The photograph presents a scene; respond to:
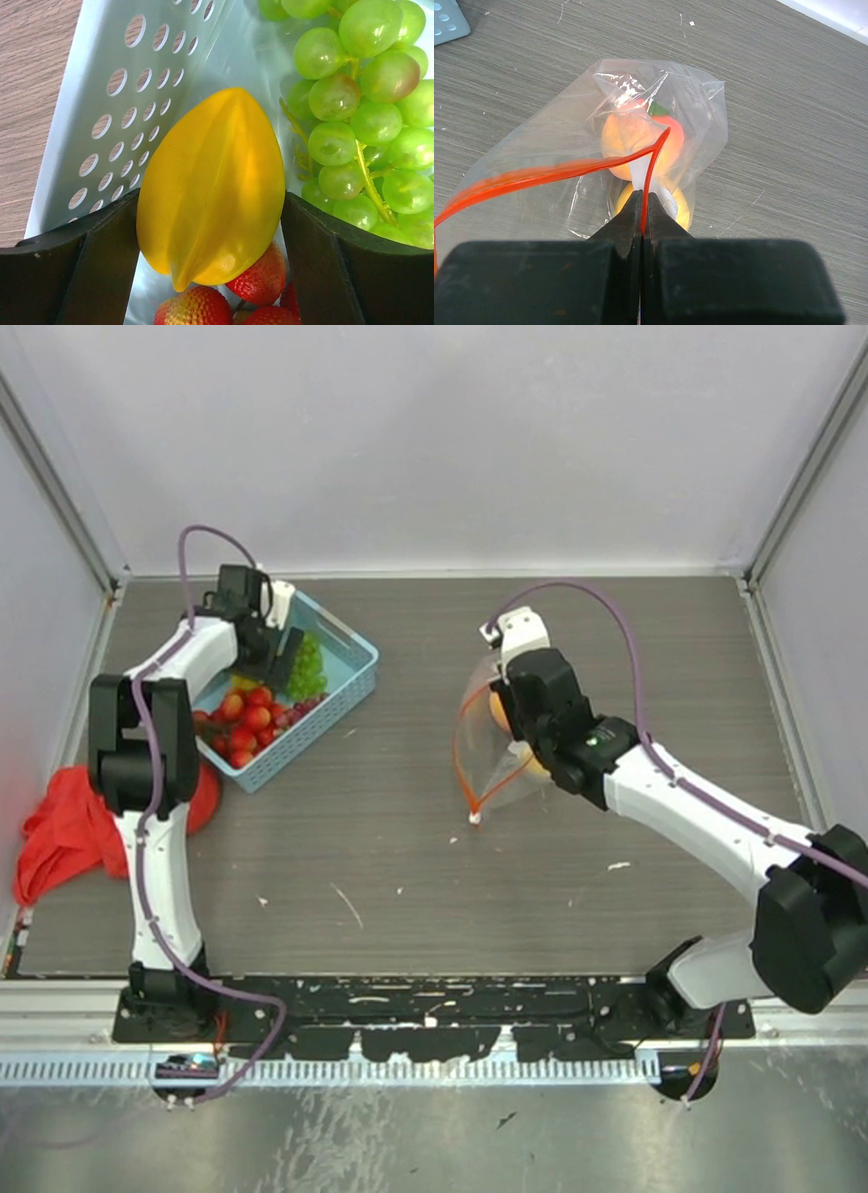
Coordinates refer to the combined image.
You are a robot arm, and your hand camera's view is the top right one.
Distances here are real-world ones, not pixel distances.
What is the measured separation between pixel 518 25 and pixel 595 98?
124mm

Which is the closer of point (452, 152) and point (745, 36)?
point (452, 152)

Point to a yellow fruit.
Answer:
[683, 208]

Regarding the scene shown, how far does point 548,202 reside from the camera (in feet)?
1.046

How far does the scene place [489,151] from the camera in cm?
28.9

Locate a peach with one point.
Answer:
(631,142)

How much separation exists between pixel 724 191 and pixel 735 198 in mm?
19

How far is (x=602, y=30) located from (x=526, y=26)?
3.61 inches

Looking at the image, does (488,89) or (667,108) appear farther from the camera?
(667,108)

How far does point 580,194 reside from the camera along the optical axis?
12.98 inches

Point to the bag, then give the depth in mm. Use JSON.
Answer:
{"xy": [562, 169], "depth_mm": 346}

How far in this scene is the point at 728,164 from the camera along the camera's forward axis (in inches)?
13.92

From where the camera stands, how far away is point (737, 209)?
34.6 centimetres

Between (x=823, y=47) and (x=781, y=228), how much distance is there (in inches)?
11.92

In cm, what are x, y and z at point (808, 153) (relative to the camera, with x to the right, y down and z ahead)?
(23.4, -1.7, 38.6)

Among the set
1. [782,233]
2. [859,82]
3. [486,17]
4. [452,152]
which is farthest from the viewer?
[859,82]

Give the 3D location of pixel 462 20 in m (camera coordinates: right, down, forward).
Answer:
(-0.195, -0.153, 0.277)

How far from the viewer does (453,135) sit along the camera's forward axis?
28.4cm

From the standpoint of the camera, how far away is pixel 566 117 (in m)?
0.332

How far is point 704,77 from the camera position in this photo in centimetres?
36.5
